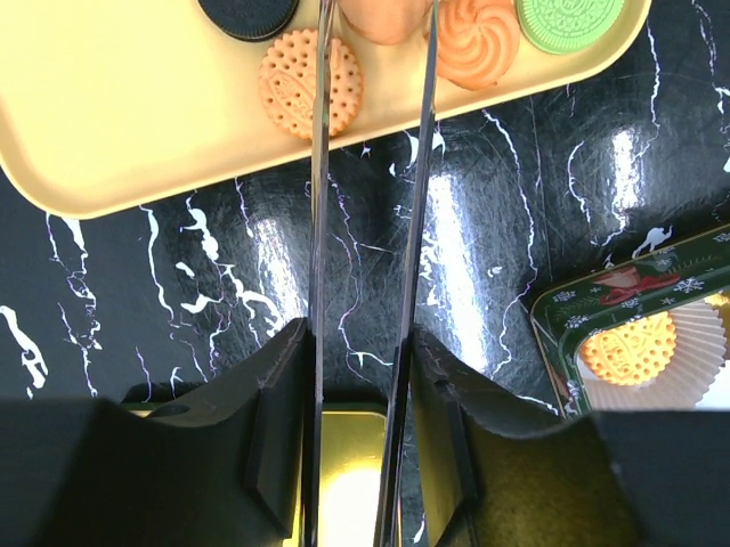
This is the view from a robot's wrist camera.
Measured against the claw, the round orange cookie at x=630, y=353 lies right.
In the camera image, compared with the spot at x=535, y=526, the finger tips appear higher.
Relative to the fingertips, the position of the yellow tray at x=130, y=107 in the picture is higher.
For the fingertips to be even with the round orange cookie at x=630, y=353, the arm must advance 3.5 cm.
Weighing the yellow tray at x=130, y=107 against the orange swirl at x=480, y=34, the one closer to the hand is the orange swirl.
